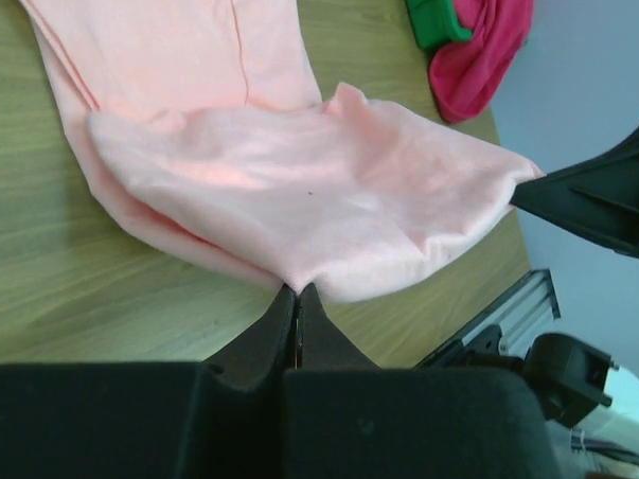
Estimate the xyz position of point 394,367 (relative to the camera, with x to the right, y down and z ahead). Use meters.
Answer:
(0.082, 0.139, 0.451)

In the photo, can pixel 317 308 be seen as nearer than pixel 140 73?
Yes

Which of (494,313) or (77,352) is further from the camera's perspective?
(494,313)

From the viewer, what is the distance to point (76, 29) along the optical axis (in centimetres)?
27.1

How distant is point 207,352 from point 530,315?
568 millimetres

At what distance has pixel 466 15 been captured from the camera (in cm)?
51.6

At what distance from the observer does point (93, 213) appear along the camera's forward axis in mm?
266

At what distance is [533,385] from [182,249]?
0.38 metres

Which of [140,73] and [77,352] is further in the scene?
[140,73]

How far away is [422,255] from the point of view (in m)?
0.19

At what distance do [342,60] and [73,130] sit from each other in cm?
28.9

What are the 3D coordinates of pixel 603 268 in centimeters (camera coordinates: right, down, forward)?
(46.2, 4.7, 67.1)

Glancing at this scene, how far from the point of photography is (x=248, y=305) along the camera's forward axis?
0.33 metres

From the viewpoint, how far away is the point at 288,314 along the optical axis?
11.3 centimetres

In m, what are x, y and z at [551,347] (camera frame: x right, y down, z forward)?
(0.245, 0.114, 0.435)

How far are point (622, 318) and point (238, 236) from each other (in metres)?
0.74

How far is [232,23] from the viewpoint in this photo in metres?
0.36

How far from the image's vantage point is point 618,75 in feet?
1.96

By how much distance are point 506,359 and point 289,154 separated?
35.7 cm

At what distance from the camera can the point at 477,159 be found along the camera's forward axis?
0.27 metres

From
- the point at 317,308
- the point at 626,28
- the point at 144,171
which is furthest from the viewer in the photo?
the point at 626,28

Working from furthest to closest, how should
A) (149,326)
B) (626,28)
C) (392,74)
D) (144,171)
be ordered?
(626,28), (392,74), (149,326), (144,171)

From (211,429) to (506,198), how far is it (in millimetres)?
236
